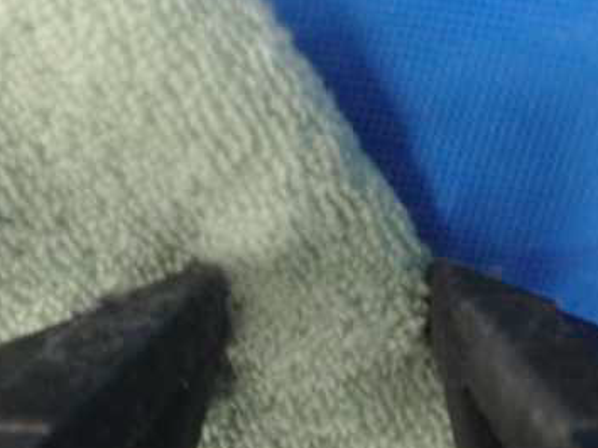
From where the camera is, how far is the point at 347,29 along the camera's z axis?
0.152 m

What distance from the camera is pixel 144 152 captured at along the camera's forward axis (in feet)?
0.488

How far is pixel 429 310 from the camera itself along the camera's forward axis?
5.93 inches

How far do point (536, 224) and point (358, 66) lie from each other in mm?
34

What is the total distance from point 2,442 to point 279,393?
69mm

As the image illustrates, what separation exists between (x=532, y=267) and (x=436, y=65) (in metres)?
0.033

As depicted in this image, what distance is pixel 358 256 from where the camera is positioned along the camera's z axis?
14.8 cm

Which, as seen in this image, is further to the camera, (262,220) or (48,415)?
(262,220)

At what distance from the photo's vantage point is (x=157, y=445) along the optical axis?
130 millimetres

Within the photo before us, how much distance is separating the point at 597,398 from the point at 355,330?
0.058m

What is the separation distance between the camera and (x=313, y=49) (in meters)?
0.154

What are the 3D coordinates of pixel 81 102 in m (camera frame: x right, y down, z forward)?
(-0.029, -0.016, 0.149)

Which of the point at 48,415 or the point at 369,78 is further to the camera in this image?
the point at 369,78

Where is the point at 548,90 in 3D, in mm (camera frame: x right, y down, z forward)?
(35, -19, 152)

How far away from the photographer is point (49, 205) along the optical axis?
15.2 cm

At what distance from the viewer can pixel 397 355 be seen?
0.151 metres

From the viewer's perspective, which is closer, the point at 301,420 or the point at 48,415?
the point at 48,415

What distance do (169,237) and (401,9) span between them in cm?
4.4

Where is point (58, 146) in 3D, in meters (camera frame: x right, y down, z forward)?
(-0.033, -0.011, 0.151)

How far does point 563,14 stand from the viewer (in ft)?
0.492
